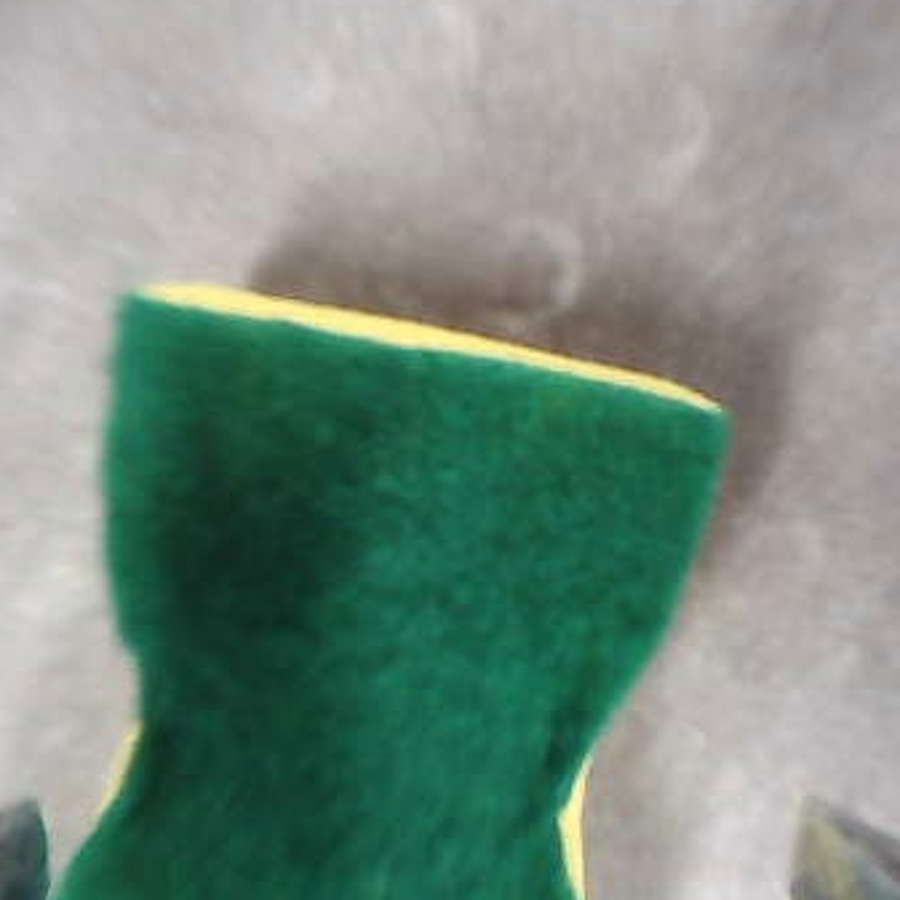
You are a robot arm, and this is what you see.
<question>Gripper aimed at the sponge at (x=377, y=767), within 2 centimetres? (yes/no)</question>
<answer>Yes.</answer>
